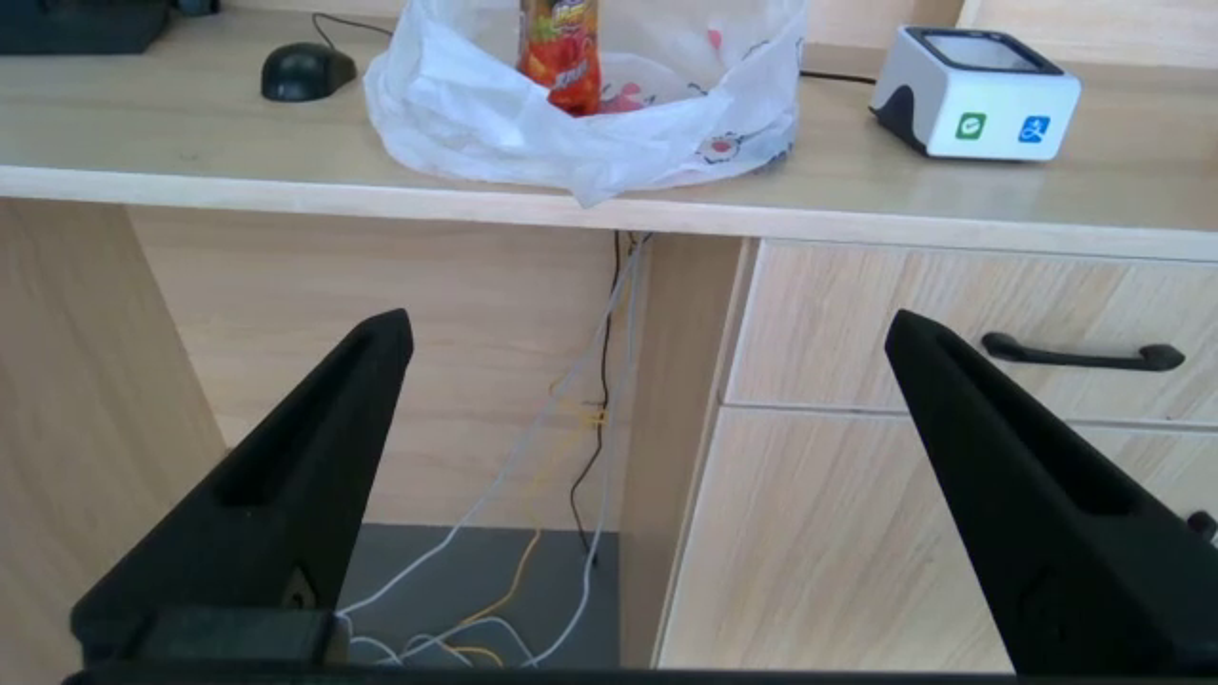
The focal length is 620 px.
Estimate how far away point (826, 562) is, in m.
0.575
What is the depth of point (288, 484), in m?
0.082
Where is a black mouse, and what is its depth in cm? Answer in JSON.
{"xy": [305, 73], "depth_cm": 47.5}
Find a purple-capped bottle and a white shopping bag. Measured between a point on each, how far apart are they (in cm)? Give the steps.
Purple-capped bottle: pixel (562, 48), depth ≈ 43.4 cm
White shopping bag: pixel (476, 115), depth ≈ 28.9 cm
Gap across the image ≈ 10.7 cm
Depth gap = 43.4 - 28.9 = 14.5 cm
Total distance = √(gap across the image² + depth gap²) = √(10.7² + 14.5²) = 18.0 cm
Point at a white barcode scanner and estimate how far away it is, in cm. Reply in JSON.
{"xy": [975, 96], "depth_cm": 41.9}
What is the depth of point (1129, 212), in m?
0.387
